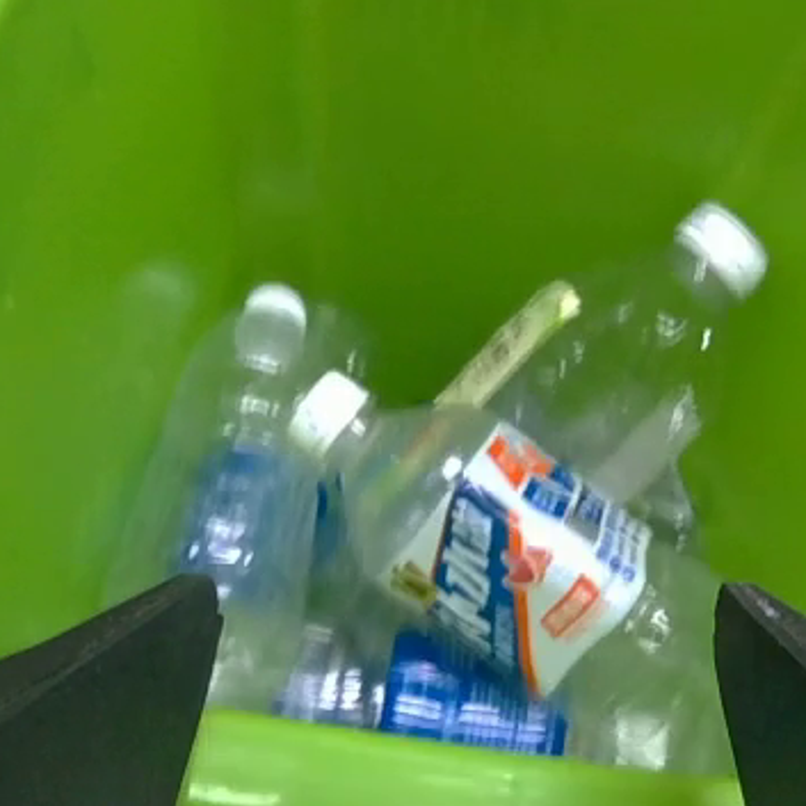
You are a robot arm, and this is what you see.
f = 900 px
Q: Tell me how much farther the gripper must advance to line up with the bin at column 94, row 138.
A: Estimated 6.2 inches.
Q: how far sideways is the bin at column 94, row 138 from the tool tip
A: It comes to 4.3 inches to the left.
